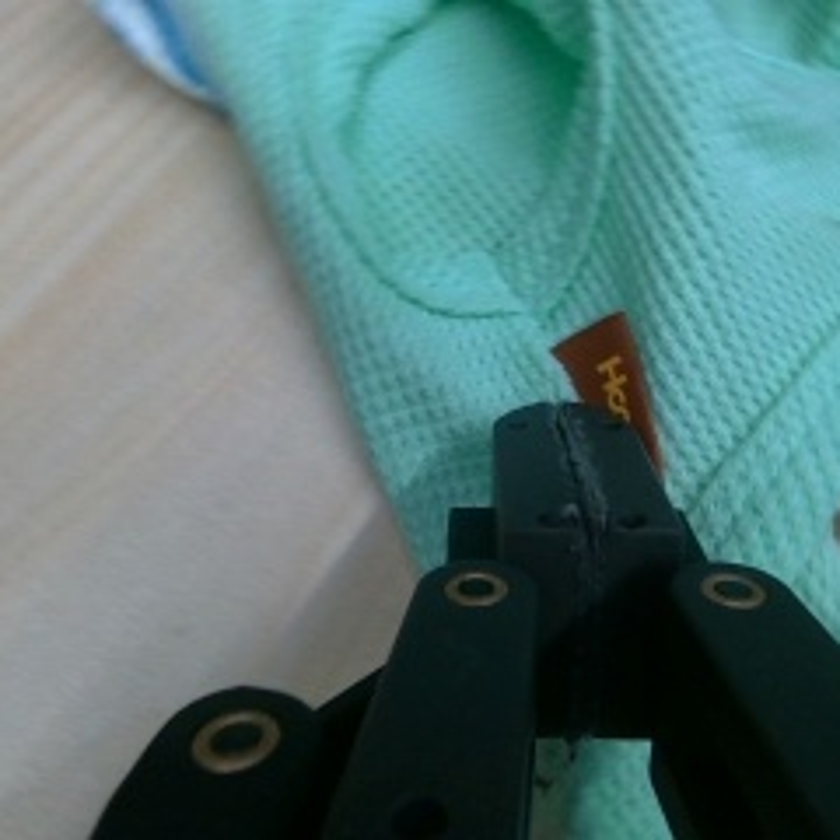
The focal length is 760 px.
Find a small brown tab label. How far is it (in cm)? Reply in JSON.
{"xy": [596, 355], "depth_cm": 9.9}
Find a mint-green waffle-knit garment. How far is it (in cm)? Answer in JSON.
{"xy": [775, 173], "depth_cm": 11.5}
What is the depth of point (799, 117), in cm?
12.2
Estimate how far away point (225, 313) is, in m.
0.120
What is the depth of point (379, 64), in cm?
13.0
